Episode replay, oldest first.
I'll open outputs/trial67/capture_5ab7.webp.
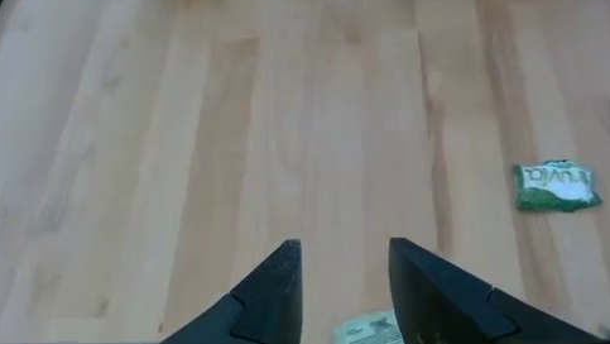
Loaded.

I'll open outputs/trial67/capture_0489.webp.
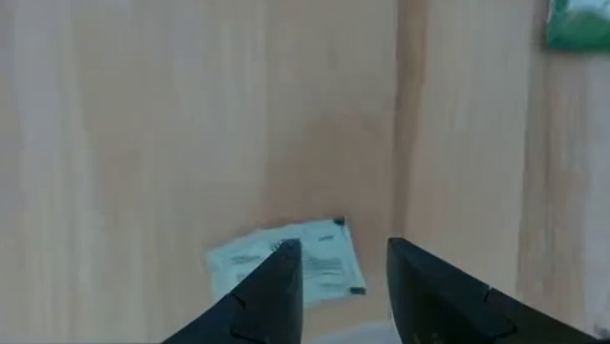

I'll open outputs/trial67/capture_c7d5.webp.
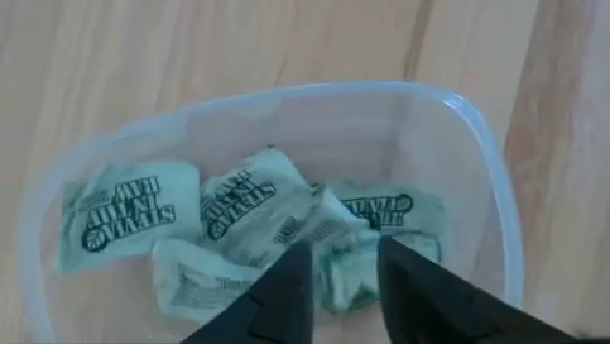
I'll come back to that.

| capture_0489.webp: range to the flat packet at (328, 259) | 15 centimetres |
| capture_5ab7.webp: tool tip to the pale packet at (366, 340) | 16 centimetres |
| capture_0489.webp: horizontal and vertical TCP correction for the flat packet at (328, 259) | left by 0 centimetres, down by 2 centimetres |
